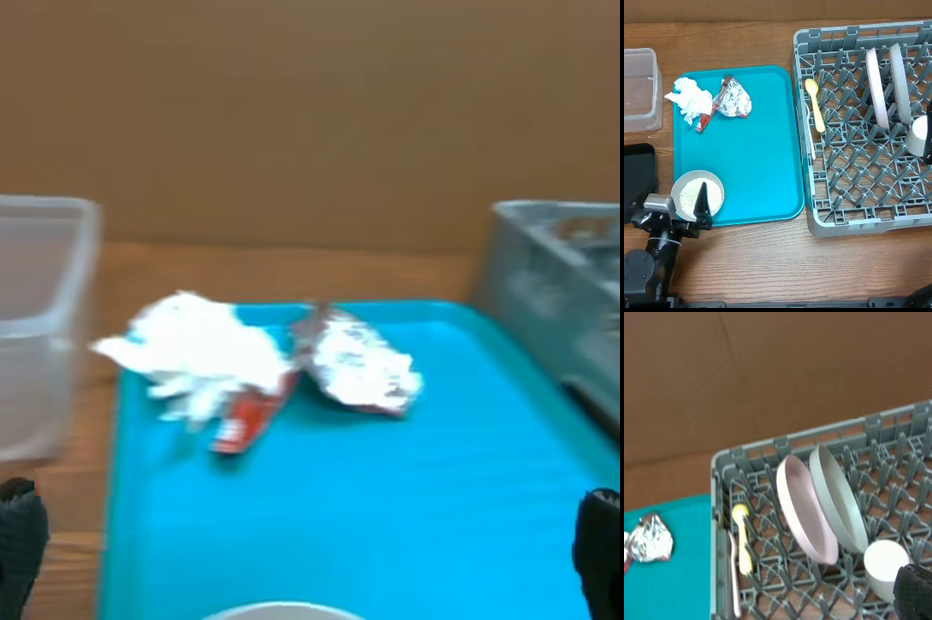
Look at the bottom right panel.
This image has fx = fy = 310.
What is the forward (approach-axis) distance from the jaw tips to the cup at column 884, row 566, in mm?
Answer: 247 millimetres.
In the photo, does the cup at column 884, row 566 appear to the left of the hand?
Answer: Nope.
